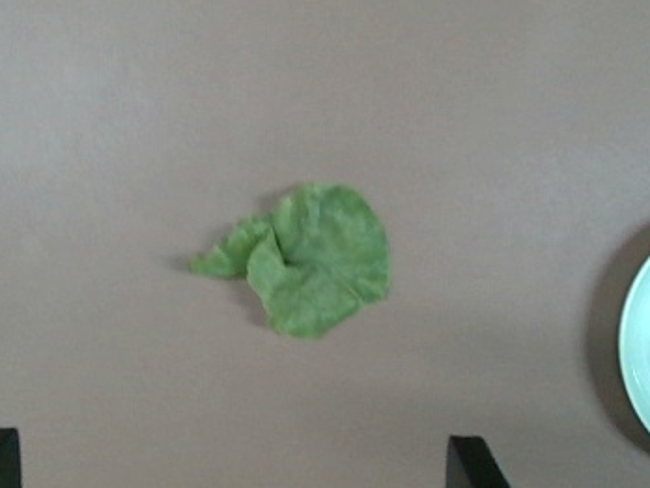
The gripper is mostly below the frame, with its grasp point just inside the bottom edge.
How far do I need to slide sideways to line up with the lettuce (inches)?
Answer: right by 1.1
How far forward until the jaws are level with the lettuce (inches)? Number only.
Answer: 14.0
